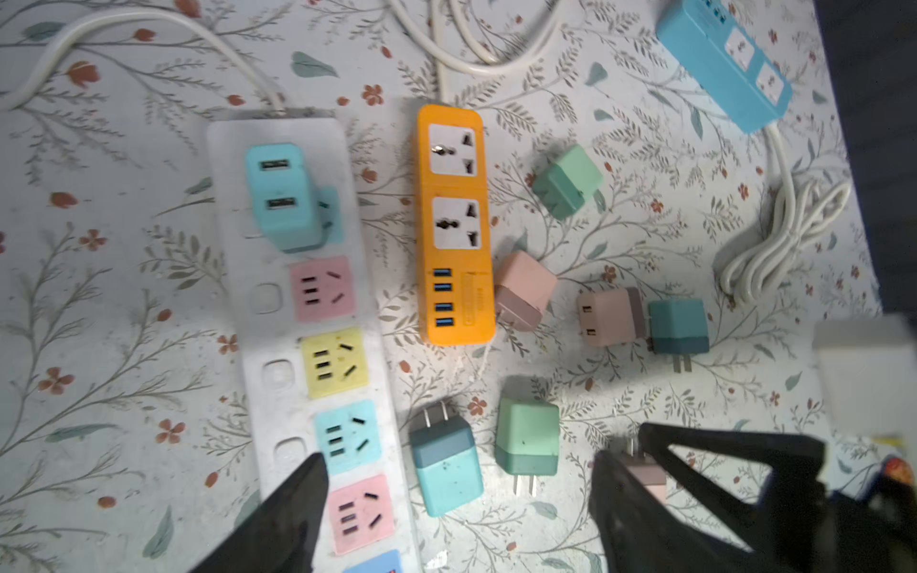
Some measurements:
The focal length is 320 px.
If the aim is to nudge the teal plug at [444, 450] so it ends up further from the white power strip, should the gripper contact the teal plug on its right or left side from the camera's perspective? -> left
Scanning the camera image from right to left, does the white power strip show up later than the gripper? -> yes
